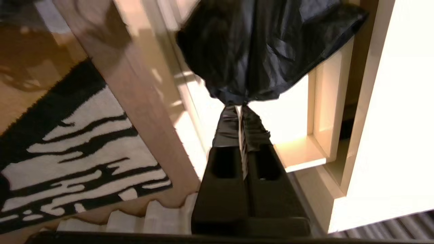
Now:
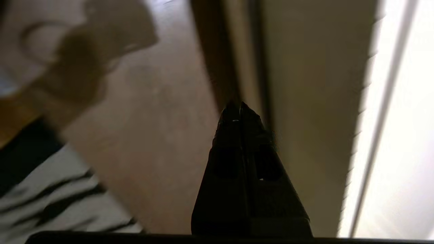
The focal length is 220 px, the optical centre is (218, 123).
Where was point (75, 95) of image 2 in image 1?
[118, 39]
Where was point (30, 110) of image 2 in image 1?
[81, 50]
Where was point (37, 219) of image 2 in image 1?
[81, 151]
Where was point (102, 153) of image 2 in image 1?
[137, 97]
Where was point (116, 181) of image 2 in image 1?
[147, 125]
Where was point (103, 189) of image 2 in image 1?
[136, 132]
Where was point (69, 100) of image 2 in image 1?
[113, 43]
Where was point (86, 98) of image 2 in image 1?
[127, 43]
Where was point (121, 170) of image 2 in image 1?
[152, 116]
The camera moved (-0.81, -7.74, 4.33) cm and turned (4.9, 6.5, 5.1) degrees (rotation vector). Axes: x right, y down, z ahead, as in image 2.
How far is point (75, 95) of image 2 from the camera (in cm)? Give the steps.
Match in image 1: (118, 39)
Lens distortion: small
Corrected for the turn = (118, 39) rotated by (-4.9, -6.5, -5.1) degrees = (83, 66)
Shift in y = 66 - 95 = -29 px
Pixels from centre = 66 - 123 = -57 px
Depth = (focal length * move down - pixels from centre * move ahead) / shift = (220 * (-7.74) - (-57) * 4.33) / (-29) = (-1702.8 - (-246.81)) / (-29) = -1455.99 / (-29) = 50.2 cm
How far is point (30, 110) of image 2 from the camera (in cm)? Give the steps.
Match in image 1: (81, 50)
Lens distortion: small
Corrected for the turn = (81, 50) rotated by (-4.9, -6.5, -5.1) degrees = (42, 79)
Shift in y = 79 - 110 = -31 px
Pixels from centre = 79 - 123 = -44 px
Depth = (focal length * move down - pixels from centre * move ahead) / shift = (220 * (-7.74) - (-44) * 4.33) / (-31) = (-1702.8 - (-190.52)) / (-31) = -1512.28 / (-31) = 48.8 cm
